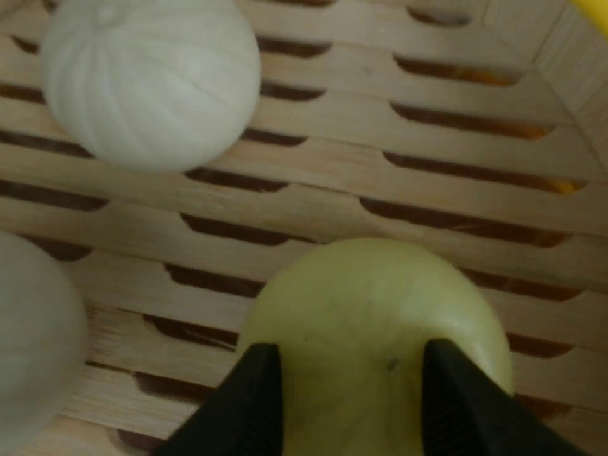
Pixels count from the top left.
How far from the camera would you say pixel (356,96) is? -> Depth: 6.9 inches.
How far from the camera would you say pixel (438,417) is? -> Depth: 4.0 inches.
How far from the camera would you say pixel (548,323) is? -> Depth: 5.8 inches.
